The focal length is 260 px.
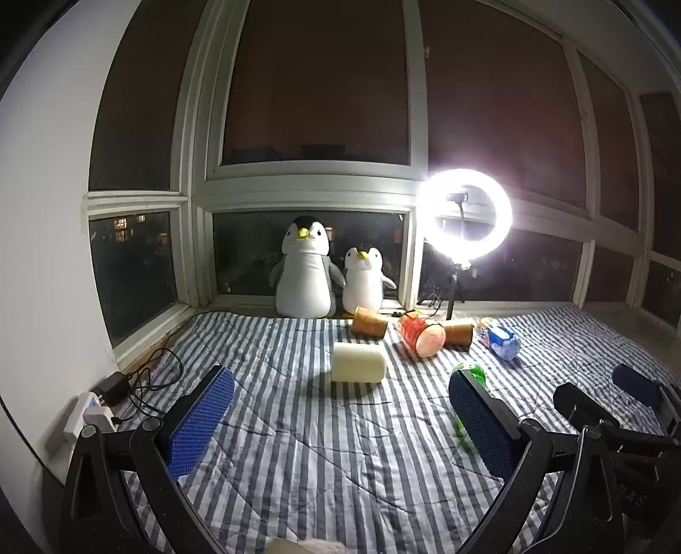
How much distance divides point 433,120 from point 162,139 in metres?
0.858

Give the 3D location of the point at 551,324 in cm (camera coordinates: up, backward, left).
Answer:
(-11.3, -66.7, -70.4)

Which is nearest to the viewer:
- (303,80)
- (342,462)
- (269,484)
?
(269,484)

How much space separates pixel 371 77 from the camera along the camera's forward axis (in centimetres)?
63.2

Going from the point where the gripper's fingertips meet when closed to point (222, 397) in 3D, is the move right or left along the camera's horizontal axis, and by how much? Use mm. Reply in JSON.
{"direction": "left", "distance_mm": 52}

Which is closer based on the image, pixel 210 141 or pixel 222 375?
pixel 222 375

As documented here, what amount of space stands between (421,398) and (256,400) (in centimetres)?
28.9

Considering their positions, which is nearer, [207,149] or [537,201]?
[207,149]

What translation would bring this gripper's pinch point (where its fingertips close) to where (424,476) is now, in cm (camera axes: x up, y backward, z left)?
(-20.9, -13.9, -11.0)

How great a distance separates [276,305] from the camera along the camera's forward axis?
75.5cm

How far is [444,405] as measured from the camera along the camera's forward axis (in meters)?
0.408

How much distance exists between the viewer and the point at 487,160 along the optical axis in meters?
0.721

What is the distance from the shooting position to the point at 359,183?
718mm

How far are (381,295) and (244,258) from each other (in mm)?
473

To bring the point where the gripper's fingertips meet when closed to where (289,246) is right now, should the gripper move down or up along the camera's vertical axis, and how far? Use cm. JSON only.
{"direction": "up", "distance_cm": 15.7}

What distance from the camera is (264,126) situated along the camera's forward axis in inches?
26.88

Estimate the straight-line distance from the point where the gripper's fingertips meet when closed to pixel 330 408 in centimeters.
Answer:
32.0

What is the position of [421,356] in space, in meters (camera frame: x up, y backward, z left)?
(-0.150, -0.563, -0.181)

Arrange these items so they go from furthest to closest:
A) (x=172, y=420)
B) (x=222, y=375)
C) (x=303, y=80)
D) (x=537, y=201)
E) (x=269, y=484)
(x=537, y=201) → (x=303, y=80) → (x=269, y=484) → (x=222, y=375) → (x=172, y=420)

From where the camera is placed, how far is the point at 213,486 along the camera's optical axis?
0.234 metres

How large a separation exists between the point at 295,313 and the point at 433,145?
0.674 meters

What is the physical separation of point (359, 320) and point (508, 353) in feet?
1.226

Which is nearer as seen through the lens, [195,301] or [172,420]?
[172,420]

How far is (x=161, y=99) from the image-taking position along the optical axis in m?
0.489

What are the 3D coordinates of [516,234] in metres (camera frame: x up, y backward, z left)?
(0.212, -0.819, -0.662)

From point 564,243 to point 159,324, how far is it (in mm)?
1544

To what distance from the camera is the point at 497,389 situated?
434mm
